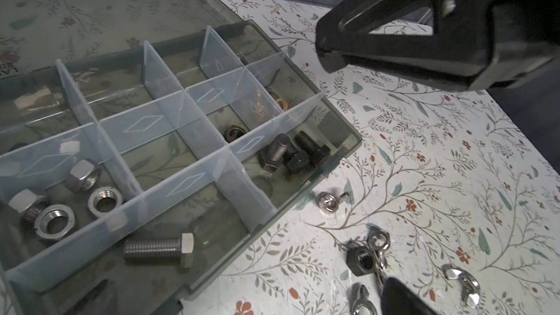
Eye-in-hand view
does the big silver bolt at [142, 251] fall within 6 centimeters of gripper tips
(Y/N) N
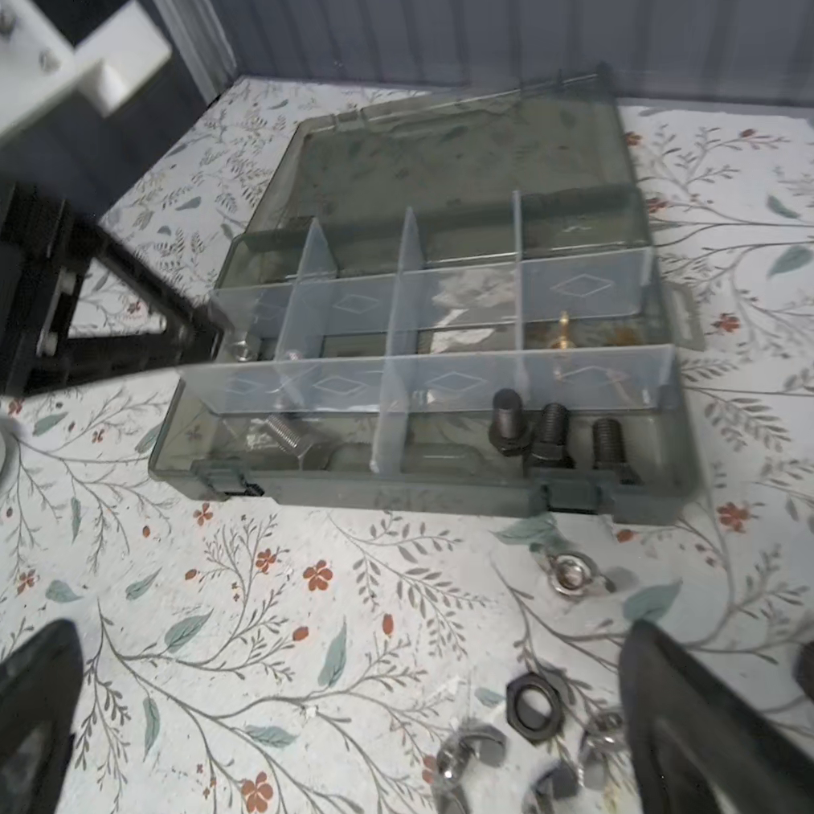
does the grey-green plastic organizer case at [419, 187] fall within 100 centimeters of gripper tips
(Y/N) Y
